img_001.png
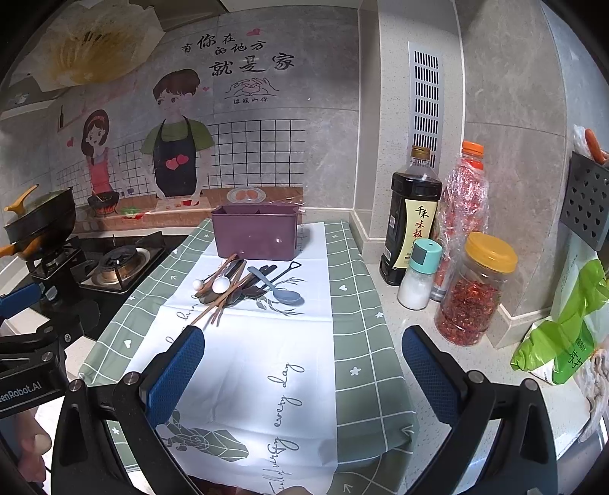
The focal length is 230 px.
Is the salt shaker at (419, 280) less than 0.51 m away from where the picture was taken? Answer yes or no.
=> Yes.
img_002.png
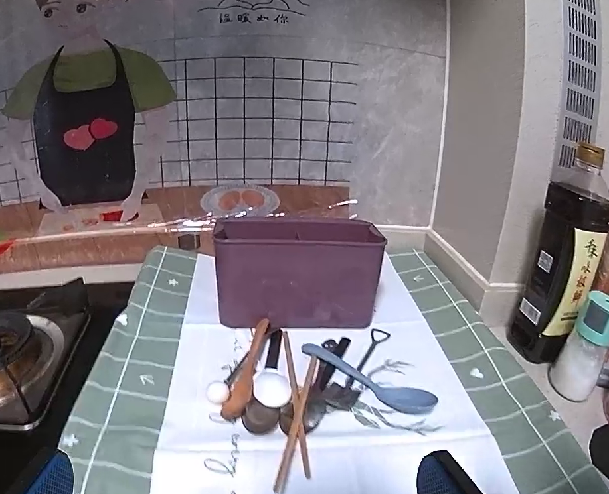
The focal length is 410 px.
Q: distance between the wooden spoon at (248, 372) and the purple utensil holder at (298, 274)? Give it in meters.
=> 0.123 m.
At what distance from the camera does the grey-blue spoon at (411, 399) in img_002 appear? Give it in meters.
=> 0.361 m.
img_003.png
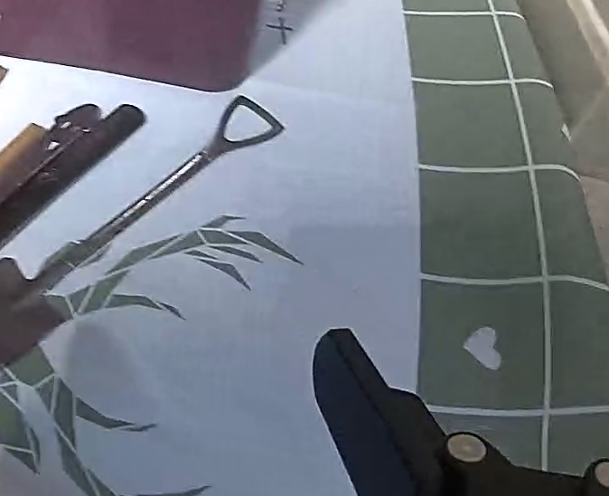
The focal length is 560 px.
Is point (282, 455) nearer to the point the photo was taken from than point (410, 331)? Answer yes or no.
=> Yes.
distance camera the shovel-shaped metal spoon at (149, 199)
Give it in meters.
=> 0.190 m.
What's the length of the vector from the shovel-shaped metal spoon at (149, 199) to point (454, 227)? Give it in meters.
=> 0.114 m.
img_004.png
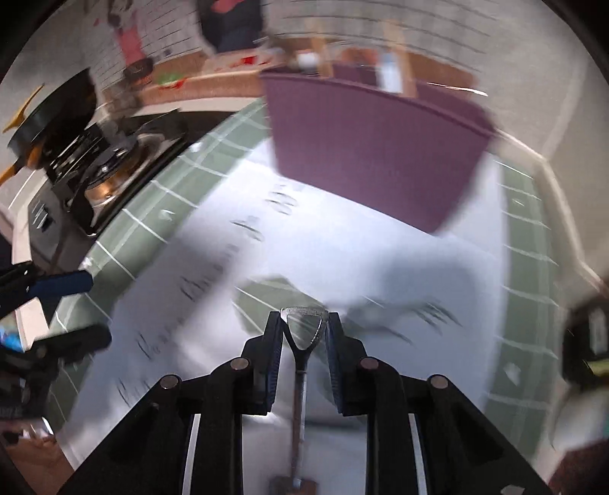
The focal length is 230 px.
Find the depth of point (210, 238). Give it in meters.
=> 0.195 m.
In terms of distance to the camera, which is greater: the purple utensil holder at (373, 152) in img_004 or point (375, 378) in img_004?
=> The purple utensil holder at (373, 152) in img_004.
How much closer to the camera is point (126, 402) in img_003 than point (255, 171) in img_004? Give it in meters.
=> 0.080 m.
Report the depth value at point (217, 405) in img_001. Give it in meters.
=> 0.221 m.
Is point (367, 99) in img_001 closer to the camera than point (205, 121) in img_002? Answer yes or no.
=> Yes.
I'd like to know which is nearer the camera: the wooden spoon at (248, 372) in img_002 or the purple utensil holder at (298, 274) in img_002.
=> The wooden spoon.
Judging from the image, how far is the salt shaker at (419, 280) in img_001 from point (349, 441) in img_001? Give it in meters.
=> 0.272 m.
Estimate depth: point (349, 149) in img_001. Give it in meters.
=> 0.584 m.
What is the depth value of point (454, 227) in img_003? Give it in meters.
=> 0.208 m.
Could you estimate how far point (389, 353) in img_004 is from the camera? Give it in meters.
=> 0.140 m.
